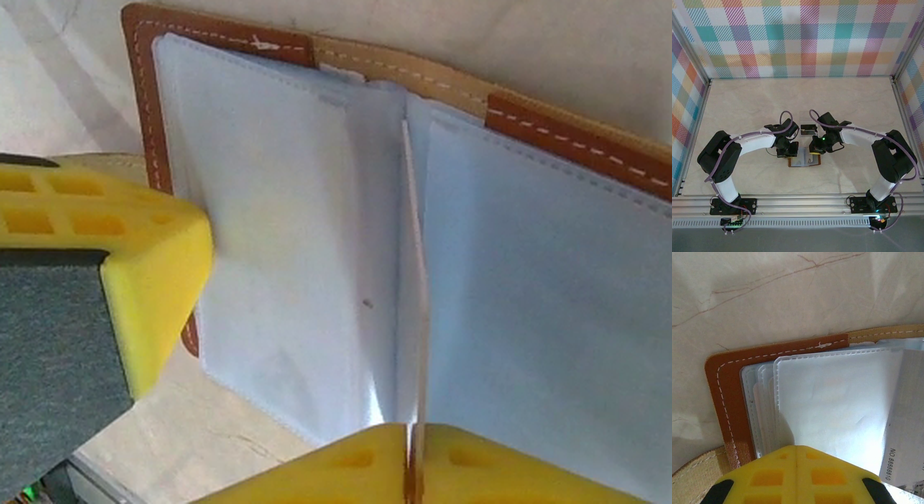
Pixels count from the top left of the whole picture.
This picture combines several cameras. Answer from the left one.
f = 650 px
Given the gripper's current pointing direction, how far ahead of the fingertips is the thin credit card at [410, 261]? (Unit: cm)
3.3 cm forward.
